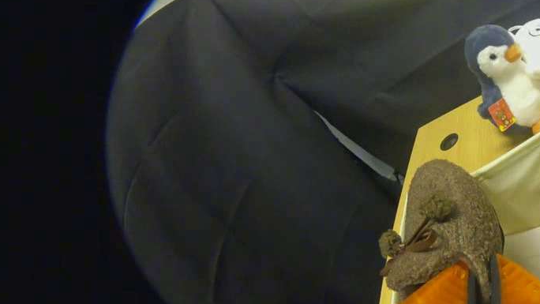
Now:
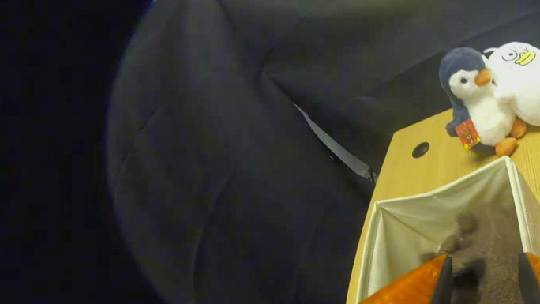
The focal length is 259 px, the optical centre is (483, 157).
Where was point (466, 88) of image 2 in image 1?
[496, 64]
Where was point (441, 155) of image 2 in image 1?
[472, 143]
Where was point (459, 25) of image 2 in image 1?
[476, 12]
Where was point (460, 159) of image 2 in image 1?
[494, 145]
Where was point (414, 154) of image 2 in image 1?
[443, 146]
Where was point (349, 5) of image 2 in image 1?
[358, 2]
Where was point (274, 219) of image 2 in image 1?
[297, 227]
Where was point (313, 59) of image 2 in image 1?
[327, 60]
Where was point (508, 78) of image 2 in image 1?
[537, 54]
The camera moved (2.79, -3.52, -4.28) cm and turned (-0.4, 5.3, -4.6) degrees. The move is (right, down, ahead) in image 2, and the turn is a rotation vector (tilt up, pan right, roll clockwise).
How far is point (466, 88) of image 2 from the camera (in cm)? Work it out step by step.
In image 1: (496, 64)
Lens distortion: too large to triangulate
Depth ≈ 43.7 cm
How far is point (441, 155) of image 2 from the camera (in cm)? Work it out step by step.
In image 1: (472, 143)
Lens distortion: small
Corrected for the turn = (472, 143) rotated by (0.4, -5.3, 4.6) degrees = (449, 139)
Parallax in y = 139 - 155 = -16 px
Pixels from centre = 139 - 157 = -18 px
Depth = (focal length × move down - pixels from centre × move ahead) / parallax = (259 × (-3.52) - (-18) × (-4.28)) / (-16) = (-911.68 - 77.04) / (-16) = -988.72 / (-16) = 61.8 cm
